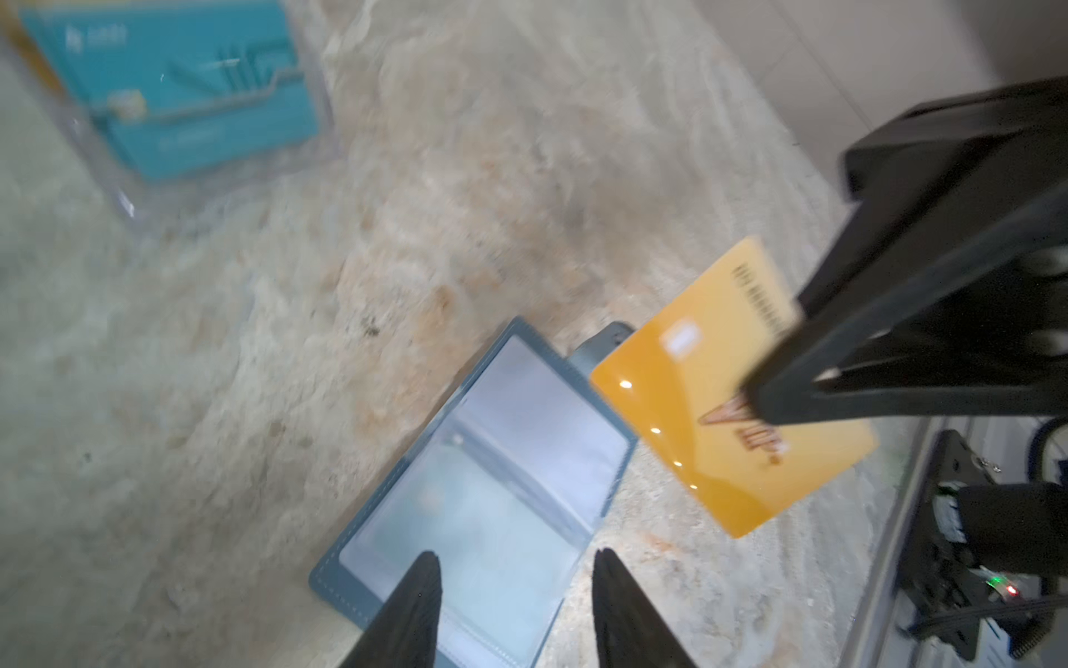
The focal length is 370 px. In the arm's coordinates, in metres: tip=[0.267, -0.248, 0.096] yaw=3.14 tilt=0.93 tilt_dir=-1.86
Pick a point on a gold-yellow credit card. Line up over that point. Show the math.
Gold-yellow credit card: at (693, 427)
Going straight down, the gripper lands at: (438, 553)
Offset right in the picture ~ 0.054 m
Offset up in the picture ~ 0.035 m
Picture right, in the arm's axes = (cos(yaw), sin(yaw)) = (cos(3.14), sin(3.14)) = (-1.000, 0.002)
Picture up, in the arm's axes = (-sin(yaw), cos(yaw)) = (-0.002, -1.000)
Move = offset right * picture right + offset up * picture up = 0.054 * (-1.000, 0.002) + 0.035 * (-0.002, -1.000) = (-0.054, -0.035) m
New position = tip + move = (0.267, -0.248) + (-0.054, -0.035) = (0.213, -0.283) m
Length of the move = sqrt((-0.054)**2 + (-0.035)**2) = 0.064 m
Already lined up (within 0.02 m)? 0.064 >= 0.02, so no
